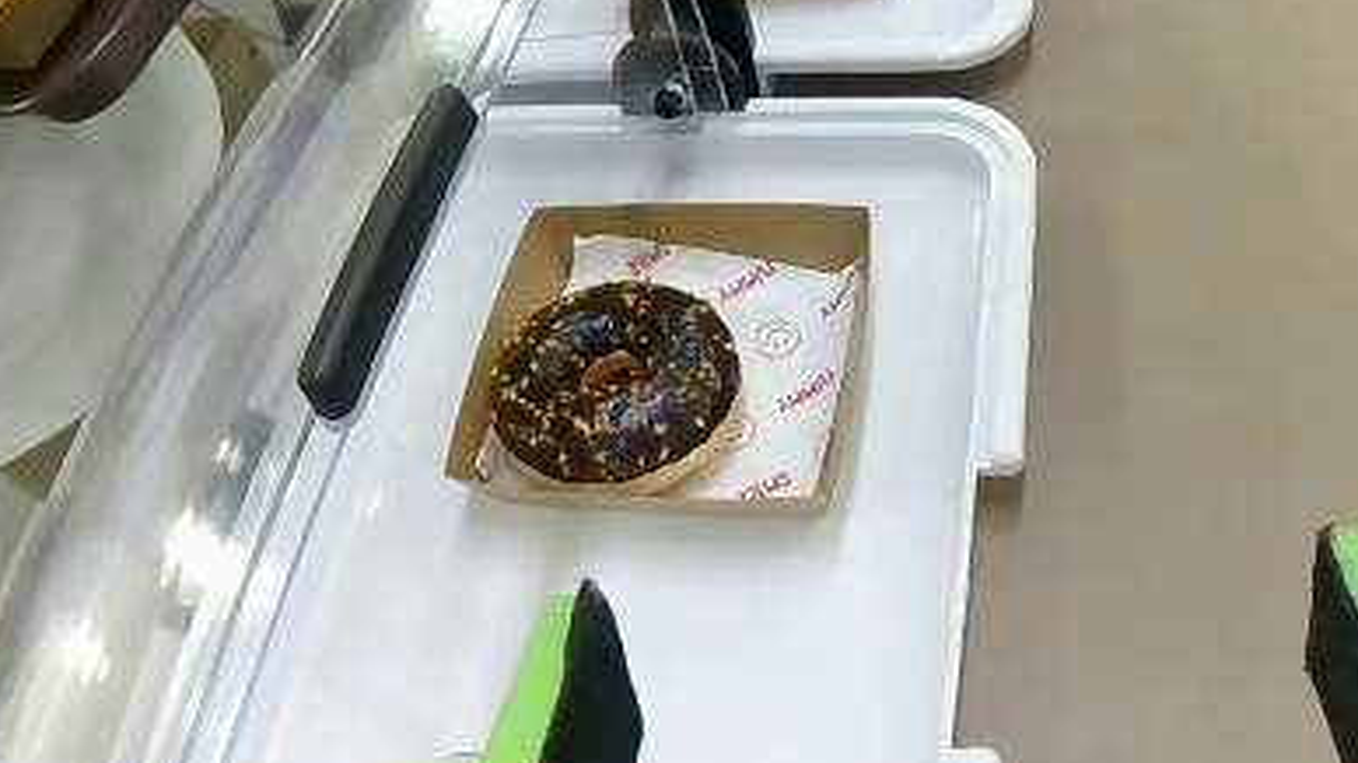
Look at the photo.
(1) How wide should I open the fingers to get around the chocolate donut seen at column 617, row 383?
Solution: 3.5 inches.
